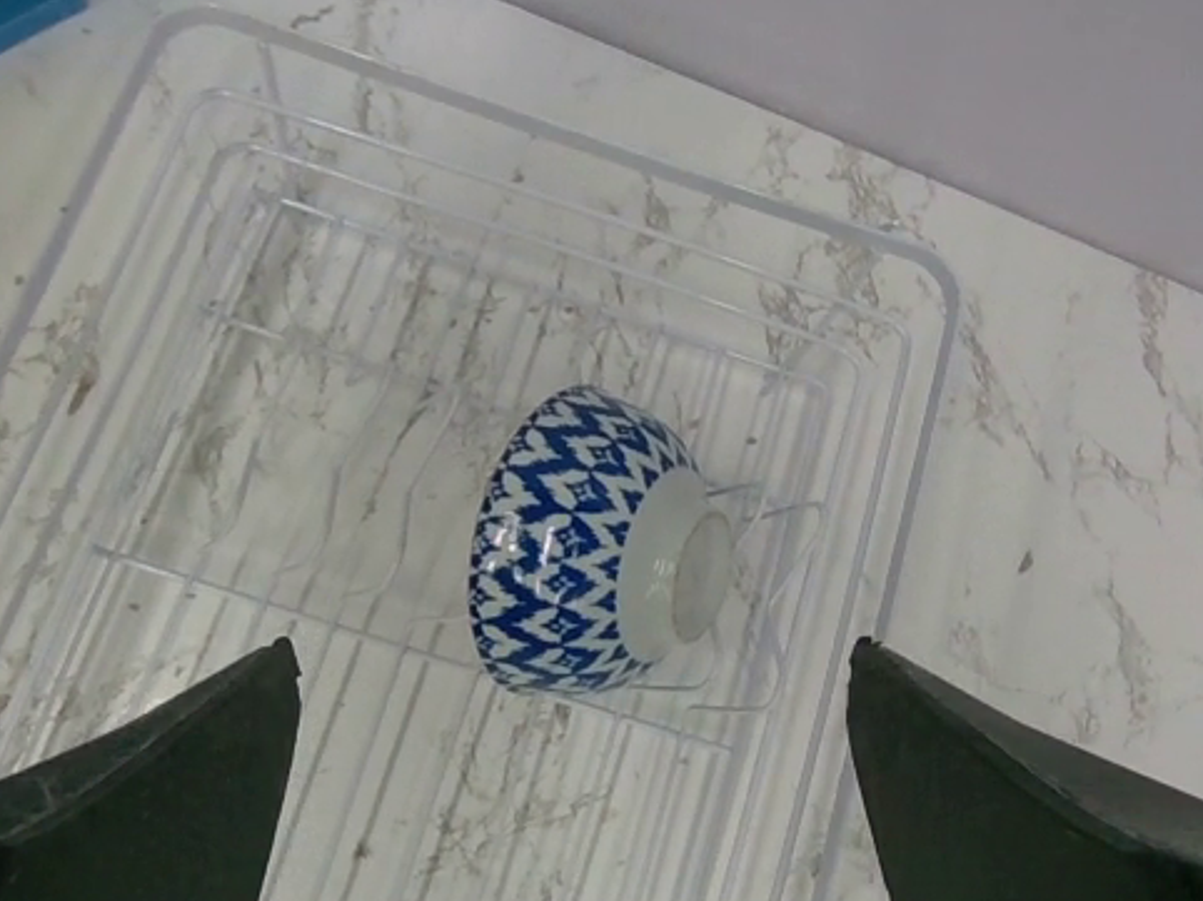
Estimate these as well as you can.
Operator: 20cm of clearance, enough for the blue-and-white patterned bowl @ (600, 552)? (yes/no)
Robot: yes
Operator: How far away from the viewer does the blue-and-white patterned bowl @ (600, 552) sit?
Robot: approximately 309mm
